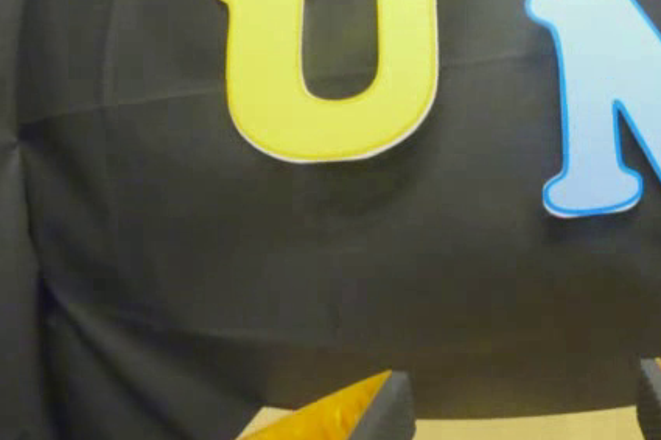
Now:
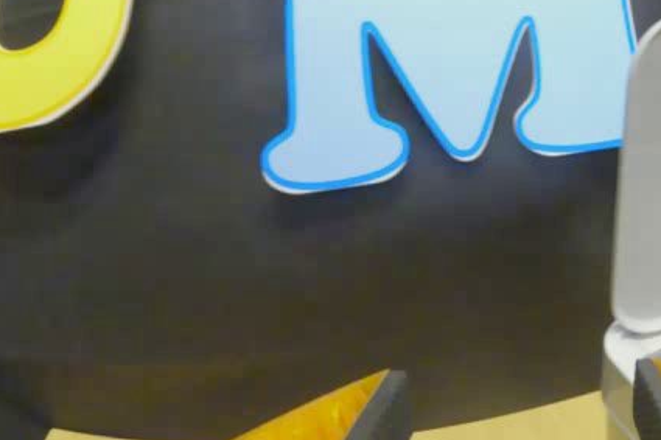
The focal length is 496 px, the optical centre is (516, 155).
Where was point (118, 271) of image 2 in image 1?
[405, 270]
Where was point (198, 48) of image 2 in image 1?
[491, 112]
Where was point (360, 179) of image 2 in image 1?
[610, 208]
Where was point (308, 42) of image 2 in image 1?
[575, 112]
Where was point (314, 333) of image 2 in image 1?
[556, 321]
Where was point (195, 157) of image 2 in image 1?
[486, 190]
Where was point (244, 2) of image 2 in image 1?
[526, 81]
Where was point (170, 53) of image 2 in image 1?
[468, 114]
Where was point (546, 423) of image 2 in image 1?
out of view
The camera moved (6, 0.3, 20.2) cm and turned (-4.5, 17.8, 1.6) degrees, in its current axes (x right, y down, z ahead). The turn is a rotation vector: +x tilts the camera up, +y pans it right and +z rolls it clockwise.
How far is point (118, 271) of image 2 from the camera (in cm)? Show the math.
In image 1: (405, 270)
Lens distortion: too large to triangulate
Depth by eye ≈ 35.7 cm
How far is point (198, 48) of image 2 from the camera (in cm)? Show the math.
In image 1: (491, 112)
Lens distortion: too large to triangulate
Depth by eye ≈ 36.1 cm
